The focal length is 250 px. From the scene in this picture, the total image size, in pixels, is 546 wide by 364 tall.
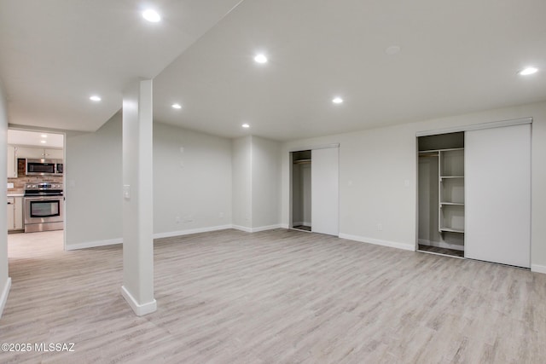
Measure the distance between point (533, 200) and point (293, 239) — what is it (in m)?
3.98

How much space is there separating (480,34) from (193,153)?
5.36 meters

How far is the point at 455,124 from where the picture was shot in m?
4.31

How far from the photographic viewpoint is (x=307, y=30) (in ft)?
6.59

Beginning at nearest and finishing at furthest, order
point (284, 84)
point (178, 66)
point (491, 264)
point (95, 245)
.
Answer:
point (178, 66)
point (284, 84)
point (491, 264)
point (95, 245)

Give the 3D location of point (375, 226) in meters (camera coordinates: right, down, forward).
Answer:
(2.12, 0.92, 5.21)

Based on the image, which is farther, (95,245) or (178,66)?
(95,245)

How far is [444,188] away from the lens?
4977 mm

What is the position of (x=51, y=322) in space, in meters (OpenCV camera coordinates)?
(-1.96, 1.24, 2.23)

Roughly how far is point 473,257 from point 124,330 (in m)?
4.97

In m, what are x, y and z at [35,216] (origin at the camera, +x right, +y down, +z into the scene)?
(-5.86, 0.84, 6.22)

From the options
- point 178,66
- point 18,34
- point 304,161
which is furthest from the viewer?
point 304,161

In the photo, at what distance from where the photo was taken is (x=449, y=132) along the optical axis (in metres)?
4.38

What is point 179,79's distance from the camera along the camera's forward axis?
3.01 metres

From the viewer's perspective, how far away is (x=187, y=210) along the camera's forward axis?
588 cm

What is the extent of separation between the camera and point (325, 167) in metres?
6.09

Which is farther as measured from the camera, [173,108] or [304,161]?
[304,161]

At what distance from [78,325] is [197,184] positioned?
406 centimetres

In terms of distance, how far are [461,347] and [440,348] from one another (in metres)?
0.17

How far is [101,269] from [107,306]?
4.17 ft

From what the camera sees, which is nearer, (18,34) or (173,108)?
(18,34)

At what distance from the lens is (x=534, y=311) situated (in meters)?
2.47

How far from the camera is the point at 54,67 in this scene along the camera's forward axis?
223 centimetres
